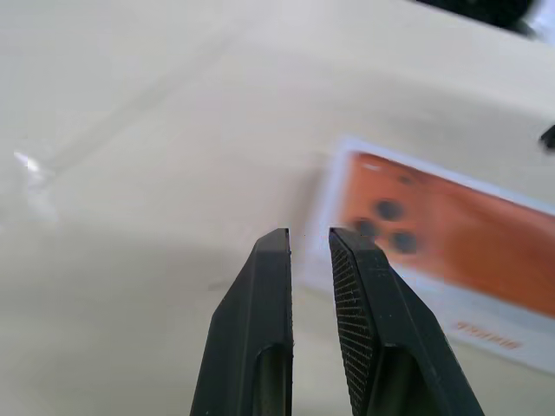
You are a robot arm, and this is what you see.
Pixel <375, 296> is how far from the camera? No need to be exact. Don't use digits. Seven centimetres.
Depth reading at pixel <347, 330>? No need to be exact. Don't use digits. Seven centimetres.
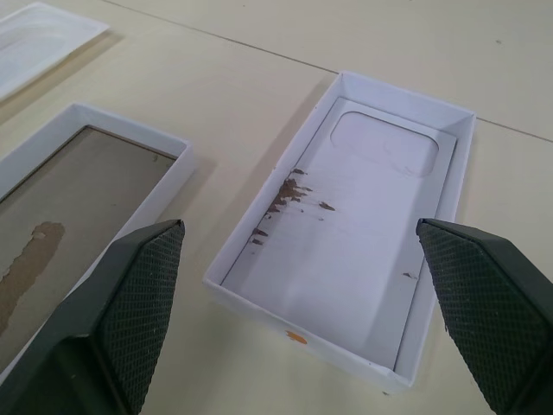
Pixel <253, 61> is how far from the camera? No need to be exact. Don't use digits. Twenty-nine centimetres.
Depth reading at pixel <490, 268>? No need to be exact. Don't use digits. Seven centimetres.
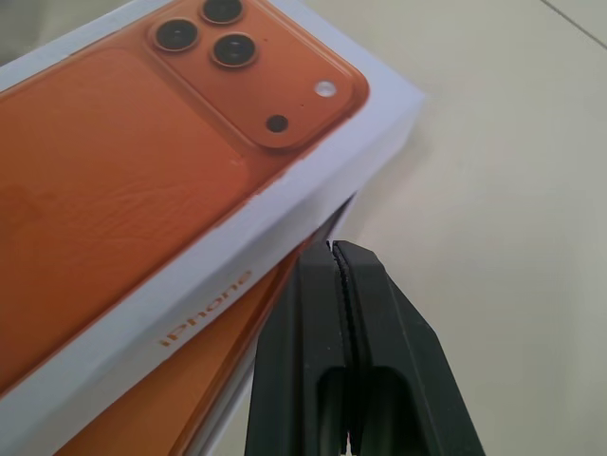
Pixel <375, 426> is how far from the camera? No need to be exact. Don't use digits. Six centimetres.
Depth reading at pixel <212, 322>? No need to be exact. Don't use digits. Eleven centimetres.
